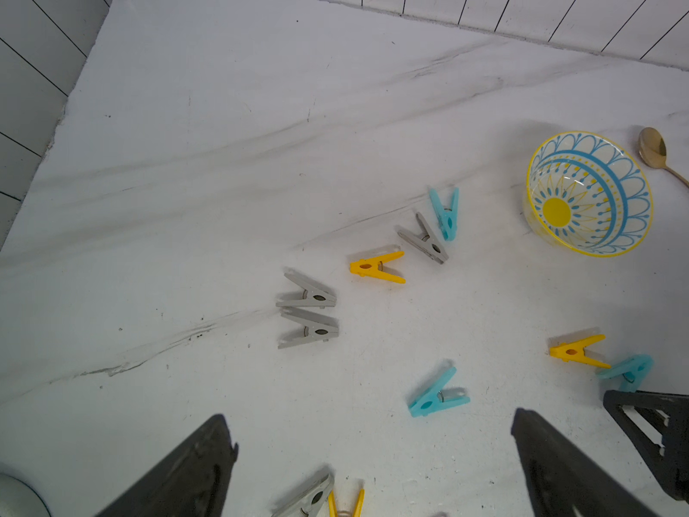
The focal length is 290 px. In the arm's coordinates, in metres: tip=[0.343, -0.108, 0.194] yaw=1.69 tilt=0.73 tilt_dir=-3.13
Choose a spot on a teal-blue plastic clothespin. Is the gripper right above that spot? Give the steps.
Teal-blue plastic clothespin: at (427, 403)
Where the gripper would land: (345, 370)
Error right in the image ≈ 0.073 m
Error up in the image ≈ -0.026 m
Image right, in the arm's axes = (cos(yaw), sin(yaw)) = (cos(1.69), sin(1.69)) = (-0.119, 0.993)
Image up, in the arm's axes = (-sin(yaw), cos(yaw)) = (-0.993, -0.119)
Move = error right * image right + error up * image up = 0.073 * (-0.119, 0.993) + (-0.026) * (-0.993, -0.119) = (0.017, 0.076) m
Goal = tip + move = (0.343, -0.108) + (0.017, 0.076) = (0.360, -0.032) m
Length of the move = sqrt(0.017^2 + 0.076^2) = 0.078 m
Lined up (within 0.02 m)? 0.078 >= 0.02, so no
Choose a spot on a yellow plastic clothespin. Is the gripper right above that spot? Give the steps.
Yellow plastic clothespin: at (568, 350)
Where the gripper would land: (345, 370)
Error right in the image ≈ 0.217 m
Error up in the image ≈ 0.015 m
Image right, in the arm's axes = (cos(yaw), sin(yaw)) = (cos(1.69), sin(1.69)) = (-0.119, 0.993)
Image up, in the arm's axes = (-sin(yaw), cos(yaw)) = (-0.993, -0.119)
Move = error right * image right + error up * image up = 0.217 * (-0.119, 0.993) + 0.015 * (-0.993, -0.119) = (-0.041, 0.214) m
Goal = tip + move = (0.343, -0.108) + (-0.041, 0.214) = (0.302, 0.106) m
Length of the move = sqrt((-0.041)^2 + 0.214^2) = 0.218 m
Lined up (within 0.02 m)? 0.218 >= 0.02, so no
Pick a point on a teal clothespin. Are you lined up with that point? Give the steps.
Teal clothespin: at (634, 369)
Where the gripper would land: (345, 370)
Error right in the image ≈ 0.283 m
Error up in the image ≈ -0.002 m
Image right, in the arm's axes = (cos(yaw), sin(yaw)) = (cos(1.69), sin(1.69)) = (-0.119, 0.993)
Image up, in the arm's axes = (-sin(yaw), cos(yaw)) = (-0.993, -0.119)
Move = error right * image right + error up * image up = 0.283 * (-0.119, 0.993) + (-0.002) * (-0.993, -0.119) = (-0.032, 0.281) m
Goal = tip + move = (0.343, -0.108) + (-0.032, 0.281) = (0.311, 0.173) m
Length of the move = sqrt((-0.032)^2 + 0.281^2) = 0.283 m
Lined up (within 0.02 m)? 0.283 >= 0.02, so no
